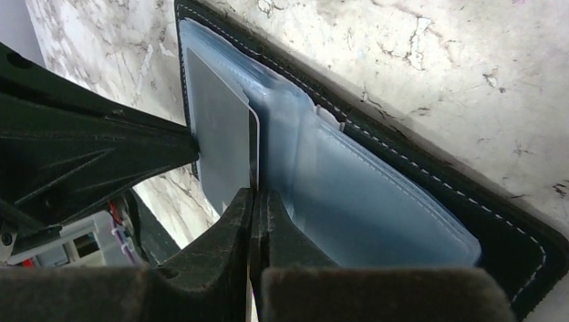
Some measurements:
Question: What depth would a depth sensor at the camera report for point [222, 13], in m?
Answer: About 0.151 m

Question: Distance of point [565, 58] from the lens, in m?
Answer: About 0.069 m

Question: Is the distance from the camera to point [184, 193] smaller than the distance from the camera to point [543, 122]?
Answer: No

Question: Give me the range from the camera to point [147, 98]. Give it in m.
Answer: About 0.261 m

